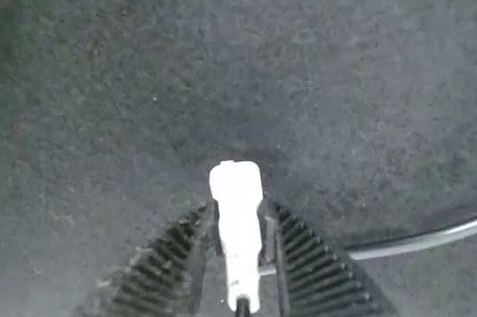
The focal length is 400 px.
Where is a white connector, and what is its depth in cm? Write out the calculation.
Position in the image: (236, 188)
Endpoints: (220, 239), (261, 233)
Size in pixels = √((261 - 220)² + (239 - 233)²) = 41 px
Physical size ≈ 1.3 cm
Depth = focal length · physical size / size in pixels = 400 · 1.3 / 41 = 12.7 cm
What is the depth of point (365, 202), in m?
0.131
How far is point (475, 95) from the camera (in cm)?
10.9
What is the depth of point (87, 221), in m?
0.146
